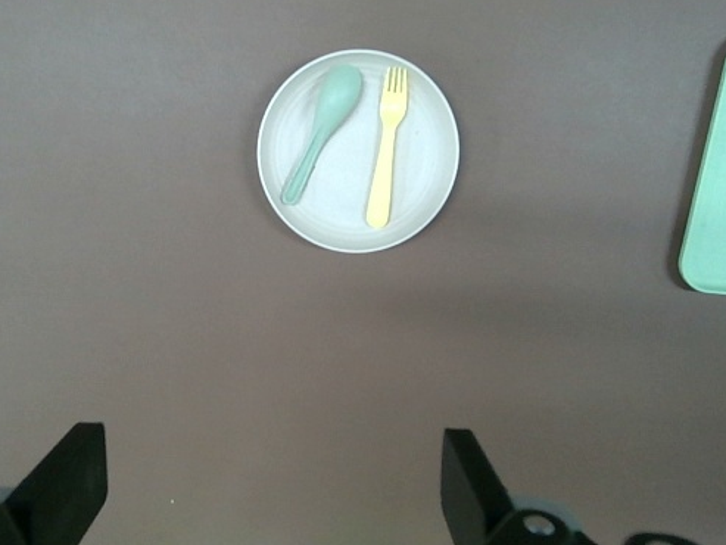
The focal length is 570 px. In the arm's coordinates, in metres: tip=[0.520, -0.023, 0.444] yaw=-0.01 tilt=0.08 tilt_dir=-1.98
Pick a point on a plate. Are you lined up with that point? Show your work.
Plate: at (327, 217)
Spot straight below the gripper: (313, 240)
Offset right in the image ≈ 0.016 m
Offset up in the image ≈ 0.022 m
Image right, in the arm's axes = (cos(yaw), sin(yaw)) = (cos(-0.01), sin(-0.01)) = (1.000, -0.010)
Image up, in the arm's axes = (-sin(yaw), cos(yaw)) = (0.010, 1.000)
Move = offset right × image right + offset up × image up = 0.016 × (1.000, -0.010) + 0.022 × (0.010, 1.000) = (0.016, 0.022) m
Target = tip + move = (0.520, -0.023) + (0.016, 0.022) = (0.536, -0.001) m
Length of the move = √(0.016² + 0.022²) = 0.027 m
Lined up (within 0.02 m)? 0.027 ≥ 0.02, so no
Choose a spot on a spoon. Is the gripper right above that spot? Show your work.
Spoon: at (340, 90)
Spot straight below the gripper: (313, 240)
Offset right in the image ≈ 0.031 m
Offset up in the image ≈ 0.147 m
Image right, in the arm's axes = (cos(yaw), sin(yaw)) = (cos(-0.01), sin(-0.01)) = (1.000, -0.010)
Image up, in the arm's axes = (-sin(yaw), cos(yaw)) = (0.010, 1.000)
Move = offset right × image right + offset up × image up = 0.031 × (1.000, -0.010) + 0.147 × (0.010, 1.000) = (0.032, 0.147) m
Target = tip + move = (0.520, -0.023) + (0.032, 0.147) = (0.552, 0.124) m
Length of the move = √(0.032² + 0.147²) = 0.150 m
Lined up (within 0.02 m)? 0.150 ≥ 0.02, so no
